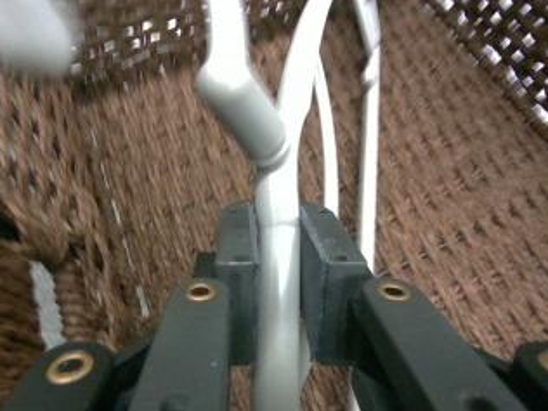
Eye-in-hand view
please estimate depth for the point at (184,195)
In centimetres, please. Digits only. 20.9
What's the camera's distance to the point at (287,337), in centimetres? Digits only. 8.5
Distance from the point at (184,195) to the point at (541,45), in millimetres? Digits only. 212
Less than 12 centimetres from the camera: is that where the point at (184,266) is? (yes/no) no
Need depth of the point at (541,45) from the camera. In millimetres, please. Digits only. 216
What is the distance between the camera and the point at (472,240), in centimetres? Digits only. 20.7
